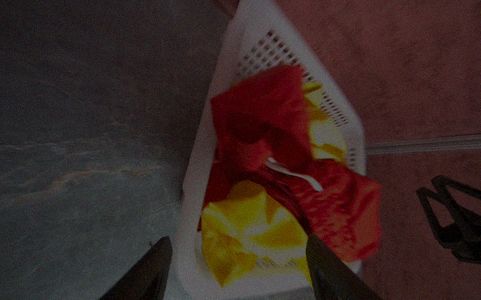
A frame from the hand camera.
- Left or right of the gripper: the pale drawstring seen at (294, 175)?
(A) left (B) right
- B
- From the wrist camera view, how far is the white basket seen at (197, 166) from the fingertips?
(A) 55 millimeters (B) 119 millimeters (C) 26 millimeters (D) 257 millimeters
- A
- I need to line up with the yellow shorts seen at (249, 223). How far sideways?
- Right: 10 millimeters
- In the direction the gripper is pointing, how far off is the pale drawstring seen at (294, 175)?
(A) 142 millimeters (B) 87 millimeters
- B
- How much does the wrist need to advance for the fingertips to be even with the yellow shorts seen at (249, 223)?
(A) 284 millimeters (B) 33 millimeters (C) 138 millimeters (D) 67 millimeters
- B
